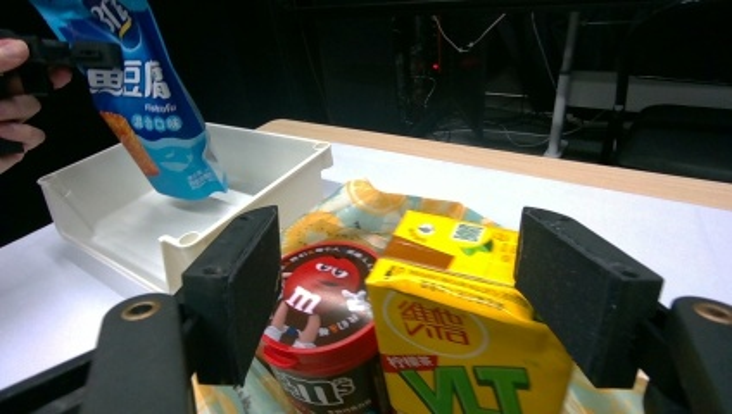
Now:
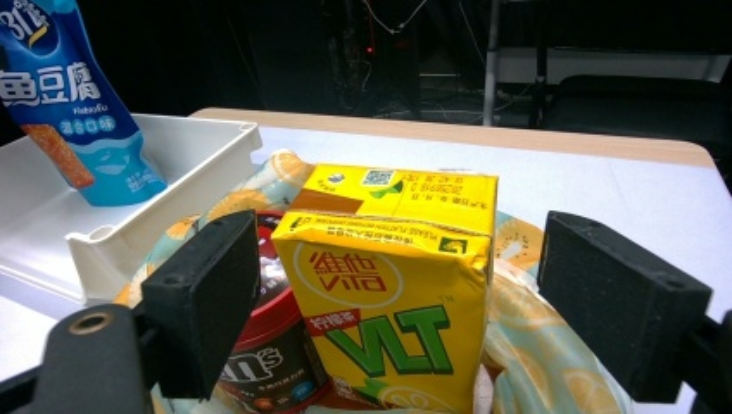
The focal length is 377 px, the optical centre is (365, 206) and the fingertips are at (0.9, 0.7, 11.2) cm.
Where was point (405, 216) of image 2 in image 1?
[497, 279]
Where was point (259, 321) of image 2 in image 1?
[339, 353]
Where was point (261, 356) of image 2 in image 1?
[336, 384]
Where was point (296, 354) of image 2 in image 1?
[365, 384]
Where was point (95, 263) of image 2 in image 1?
[180, 264]
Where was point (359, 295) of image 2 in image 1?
[441, 344]
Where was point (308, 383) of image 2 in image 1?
[372, 412]
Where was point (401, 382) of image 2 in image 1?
out of view
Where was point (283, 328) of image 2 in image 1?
[360, 361]
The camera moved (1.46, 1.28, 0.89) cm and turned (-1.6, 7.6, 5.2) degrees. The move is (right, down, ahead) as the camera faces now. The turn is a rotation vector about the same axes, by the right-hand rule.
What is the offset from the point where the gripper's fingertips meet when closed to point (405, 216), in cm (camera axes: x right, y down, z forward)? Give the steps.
Match in image 1: (497, 279)
Lens distortion: small
Without the rotation = (497, 279) rotated by (1.6, -7.6, -5.2) degrees = (448, 256)
Shift in x = 448 - 405 = 43 px
Pixels from centre = 448 - 365 = 83 px
Depth = (focal length * move right - pixels from centre * move ahead) / shift = (377 * 1.46 - 83 * 0.89) / 43 = (550.42 - 73.87) / 43 = 476.55 / 43 = 11.1 cm
Right of the camera = (x - centre x) * depth / focal length = (405 - 365) * 11.1 / 377 = 1.2 cm
Down from the camera = (y - centre y) * depth / focal length = (216 - 206) * 11.1 / 377 = 0.3 cm
Offset = (right, down, depth) - fingertips = (1.2, 0.3, 11.1) - (0.9, 0.7, 11.2) = (0.3, -0.4, -0.1) cm
Is that point where the fingertips would close? yes
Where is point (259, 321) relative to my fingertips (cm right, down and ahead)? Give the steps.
Match in image 1: (339, 353)
Lens distortion: small
Without the rotation = (339, 353) rotated by (1.6, -7.6, -5.2) degrees = (302, 347)
Shift in x = 302 - 259 = 43 px
Pixels from centre = 302 - 365 = -63 px
Depth = (focal length * move right - pixels from centre * move ahead) / shift = (377 * 1.46 - (-63) * 0.89) / 43 = (550.42 - (-56.07)) / 43 = 606.49 / 43 = 14.1 cm
Right of the camera = (x - centre x) * depth / focal length = (259 - 365) * 14.1 / 377 = -4.0 cm
Down from the camera = (y - centre y) * depth / focal length = (321 - 206) * 14.1 / 377 = 4.3 cm
Offset = (right, down, depth) - fingertips = (-4.0, 4.3, 14.1) - (0.9, 0.7, 11.2) = (-4.9, 3.6, 2.9) cm
Is that point where the fingertips would close? no
